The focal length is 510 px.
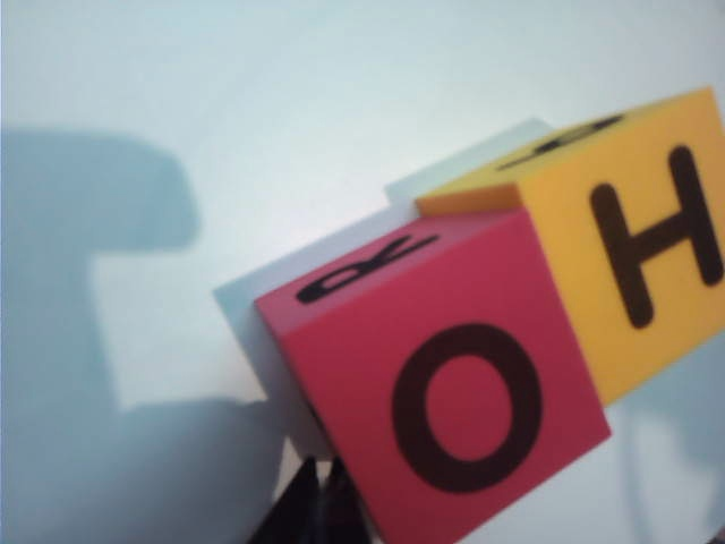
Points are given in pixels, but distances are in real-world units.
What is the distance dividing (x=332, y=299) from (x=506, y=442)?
4.2 cm

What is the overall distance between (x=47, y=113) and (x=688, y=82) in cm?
18.7

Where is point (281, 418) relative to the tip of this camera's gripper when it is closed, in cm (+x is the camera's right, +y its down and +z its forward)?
(-1.5, 0.1, 4.3)

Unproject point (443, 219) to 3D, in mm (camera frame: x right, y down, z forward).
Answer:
(17, -13, 123)

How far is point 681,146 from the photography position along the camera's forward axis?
4.18 inches

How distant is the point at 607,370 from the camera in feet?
0.35

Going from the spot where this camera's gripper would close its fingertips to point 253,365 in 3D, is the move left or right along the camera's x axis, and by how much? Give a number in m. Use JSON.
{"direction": "left", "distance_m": 0.022}

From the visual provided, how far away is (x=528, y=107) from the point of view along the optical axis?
6.04 inches

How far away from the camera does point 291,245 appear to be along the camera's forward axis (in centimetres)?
13.6

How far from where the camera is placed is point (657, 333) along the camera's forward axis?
10.9 cm

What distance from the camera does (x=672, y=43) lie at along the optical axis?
0.17 m

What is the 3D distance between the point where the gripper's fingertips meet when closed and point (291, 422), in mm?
46

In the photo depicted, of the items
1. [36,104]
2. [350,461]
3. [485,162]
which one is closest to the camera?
[350,461]

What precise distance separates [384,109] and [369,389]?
8.4 cm

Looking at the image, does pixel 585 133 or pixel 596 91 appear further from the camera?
pixel 596 91

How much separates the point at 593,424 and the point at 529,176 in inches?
1.97

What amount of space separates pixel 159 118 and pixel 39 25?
32 mm

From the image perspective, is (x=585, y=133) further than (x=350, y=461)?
Yes

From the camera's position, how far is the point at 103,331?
0.12 meters

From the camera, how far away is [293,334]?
83mm

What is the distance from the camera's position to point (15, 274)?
0.12 meters

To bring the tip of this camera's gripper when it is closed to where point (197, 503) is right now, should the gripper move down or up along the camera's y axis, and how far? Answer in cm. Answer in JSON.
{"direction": "down", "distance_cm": 2.1}

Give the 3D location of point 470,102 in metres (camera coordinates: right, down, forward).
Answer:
(0.028, -0.049, 0.148)

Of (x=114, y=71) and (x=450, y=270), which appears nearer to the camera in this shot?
(x=450, y=270)

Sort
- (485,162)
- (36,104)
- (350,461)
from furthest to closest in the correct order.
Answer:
(485,162) → (36,104) → (350,461)

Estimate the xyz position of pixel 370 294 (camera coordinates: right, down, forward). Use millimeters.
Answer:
(0, 3, 86)

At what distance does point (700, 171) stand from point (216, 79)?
112mm
